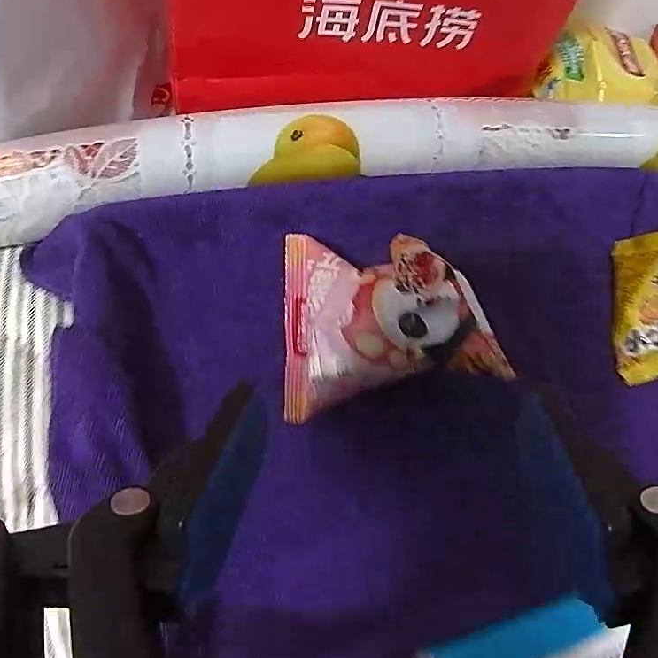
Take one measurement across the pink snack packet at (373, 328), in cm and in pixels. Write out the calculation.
Actual size ≈ 8.5 cm
Opposite edges: (285, 328), (490, 328)
Size in pixels = 490 - 285 = 205 px
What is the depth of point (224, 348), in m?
0.231
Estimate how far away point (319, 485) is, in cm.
20.8
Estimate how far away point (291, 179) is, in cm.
25.1
